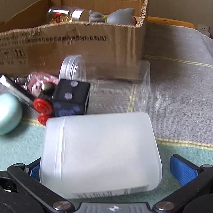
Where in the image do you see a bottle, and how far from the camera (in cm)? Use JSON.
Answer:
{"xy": [64, 14], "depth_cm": 29.9}

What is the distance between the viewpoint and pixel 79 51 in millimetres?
198

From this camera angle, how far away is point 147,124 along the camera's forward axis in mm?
122

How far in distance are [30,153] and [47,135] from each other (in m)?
0.066

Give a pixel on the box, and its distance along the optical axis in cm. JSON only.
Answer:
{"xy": [64, 46], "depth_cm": 19.7}

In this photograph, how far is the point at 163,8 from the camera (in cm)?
93.6

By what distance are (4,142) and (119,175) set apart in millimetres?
143

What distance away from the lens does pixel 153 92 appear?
21.0 cm

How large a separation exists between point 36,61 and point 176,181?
0.221 m

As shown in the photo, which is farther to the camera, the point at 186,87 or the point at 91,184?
the point at 186,87

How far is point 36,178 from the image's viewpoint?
95 mm

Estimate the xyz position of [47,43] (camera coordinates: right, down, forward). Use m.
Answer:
(-0.072, -0.078, 0.197)

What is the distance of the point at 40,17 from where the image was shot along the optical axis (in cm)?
35.9

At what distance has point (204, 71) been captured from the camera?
0.238m

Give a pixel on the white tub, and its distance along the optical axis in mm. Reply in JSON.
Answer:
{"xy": [99, 153], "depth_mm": 108}

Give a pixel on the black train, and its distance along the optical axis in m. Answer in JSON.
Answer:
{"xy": [71, 100], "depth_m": 0.144}

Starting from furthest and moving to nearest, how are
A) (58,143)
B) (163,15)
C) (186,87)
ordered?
(163,15)
(186,87)
(58,143)

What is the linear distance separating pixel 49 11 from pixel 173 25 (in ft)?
0.914

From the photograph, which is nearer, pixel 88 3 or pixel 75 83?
pixel 75 83

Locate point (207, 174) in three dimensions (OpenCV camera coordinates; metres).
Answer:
(0.052, 0.035, 0.075)

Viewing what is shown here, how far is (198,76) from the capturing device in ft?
0.754
